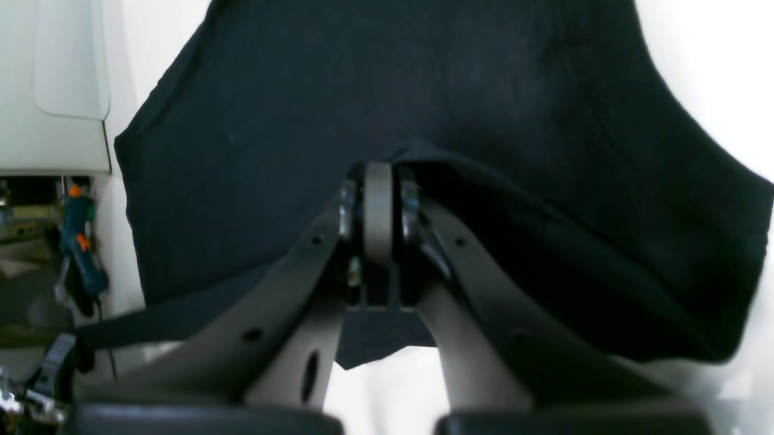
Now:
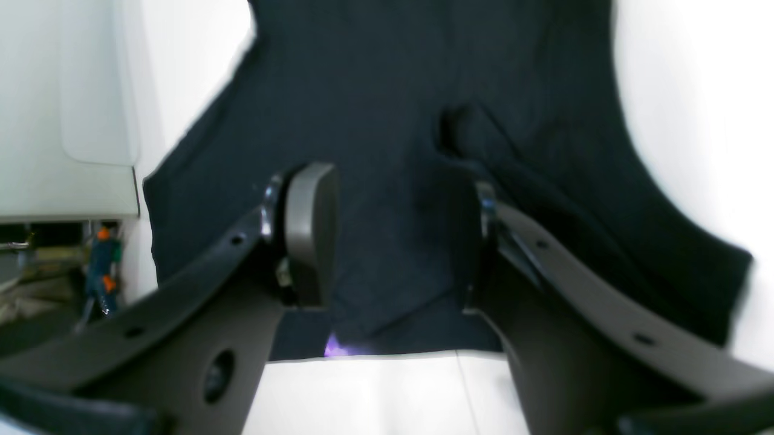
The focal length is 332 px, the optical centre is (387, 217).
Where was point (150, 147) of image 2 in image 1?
[120, 99]
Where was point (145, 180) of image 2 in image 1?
[117, 138]
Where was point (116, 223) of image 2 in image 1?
[88, 180]
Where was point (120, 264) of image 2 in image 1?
[94, 223]
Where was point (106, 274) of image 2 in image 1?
[81, 233]
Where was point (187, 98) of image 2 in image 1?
[157, 44]
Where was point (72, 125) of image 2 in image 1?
[36, 74]
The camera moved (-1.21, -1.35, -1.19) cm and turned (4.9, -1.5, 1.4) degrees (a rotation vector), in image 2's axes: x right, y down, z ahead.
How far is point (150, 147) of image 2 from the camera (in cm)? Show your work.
Match in image 1: (120, 99)
Lens distortion: small
With the camera's turn undone = (120, 99) rotated by (-4.9, 1.5, -1.4) degrees = (138, 138)
Shift in x = 138 - 150 = -12 px
Pixels from centre = 138 - 387 = -249 px
Depth = (focal length · move right - pixels from centre · move ahead) / shift = (332 · (-1.21) - (-249) · (-1.19)) / (-12) = (-401.72 - 296.31) / (-12) = -698.03 / (-12) = 58.2 cm
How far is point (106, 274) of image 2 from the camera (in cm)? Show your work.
Match in image 1: (81, 233)
Lens distortion: small
With the camera's turn undone = (81, 233) rotated by (-4.9, 1.5, -1.4) degrees = (95, 268)
Shift in x = 95 - 106 = -11 px
Pixels from centre = 95 - 387 = -292 px
Depth = (focal length · move right - pixels from centre · move ahead) / shift = (332 · (-1.21) - (-292) · (-1.19)) / (-11) = (-401.72 - 347.48) / (-11) = -749.2 / (-11) = 68.1 cm
